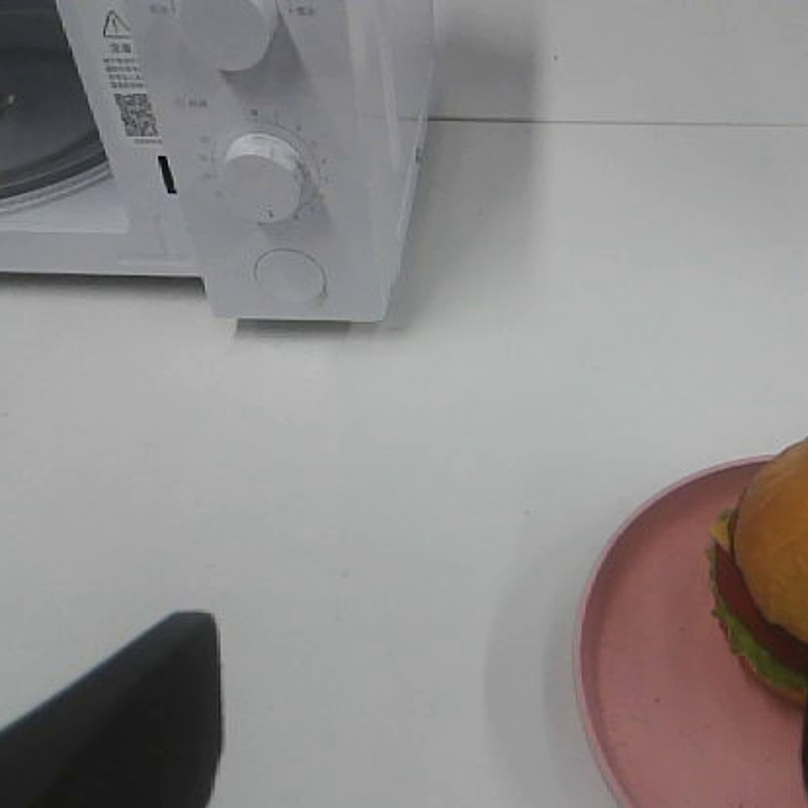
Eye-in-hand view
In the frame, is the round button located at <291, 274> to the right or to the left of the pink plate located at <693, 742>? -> Left.
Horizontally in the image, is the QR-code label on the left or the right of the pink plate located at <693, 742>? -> Left.
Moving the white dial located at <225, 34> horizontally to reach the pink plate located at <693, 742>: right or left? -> Right.
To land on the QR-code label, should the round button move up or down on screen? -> Up.
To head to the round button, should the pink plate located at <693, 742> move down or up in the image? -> Up.
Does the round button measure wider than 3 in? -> No.
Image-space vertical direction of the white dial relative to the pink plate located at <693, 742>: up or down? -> Up.
